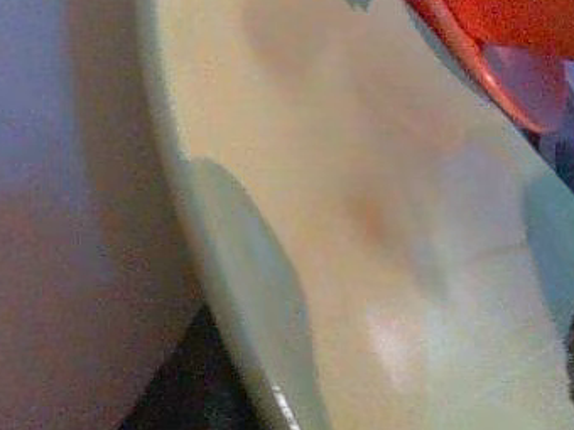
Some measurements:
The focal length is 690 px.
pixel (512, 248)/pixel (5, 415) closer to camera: pixel (5, 415)
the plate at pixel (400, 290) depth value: 149mm
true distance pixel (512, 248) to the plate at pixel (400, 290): 74mm
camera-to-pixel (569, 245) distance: 239mm
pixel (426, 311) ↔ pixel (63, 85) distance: 91mm
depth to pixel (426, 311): 153mm
